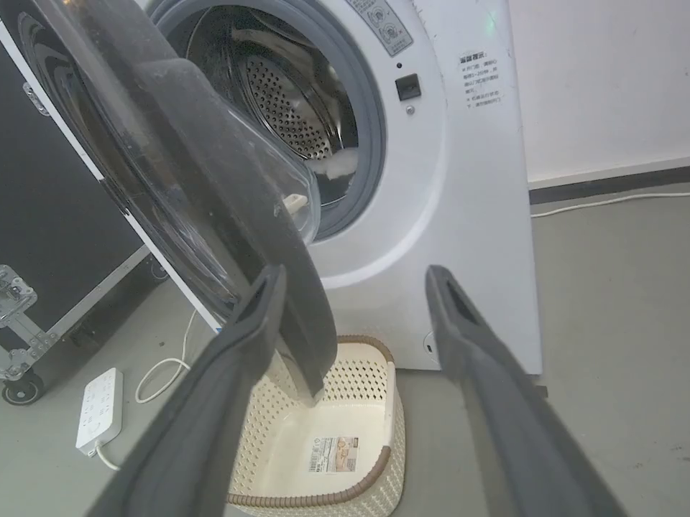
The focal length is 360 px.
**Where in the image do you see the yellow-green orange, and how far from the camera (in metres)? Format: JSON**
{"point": null, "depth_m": null}

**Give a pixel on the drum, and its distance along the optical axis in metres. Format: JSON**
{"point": [290, 108], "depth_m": 0.791}

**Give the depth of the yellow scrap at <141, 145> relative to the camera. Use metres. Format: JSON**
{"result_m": null}

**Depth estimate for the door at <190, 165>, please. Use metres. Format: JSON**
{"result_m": 0.141}

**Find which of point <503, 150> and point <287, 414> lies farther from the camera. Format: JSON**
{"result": "point <287, 414>"}

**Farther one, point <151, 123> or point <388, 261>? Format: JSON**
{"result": "point <388, 261>"}

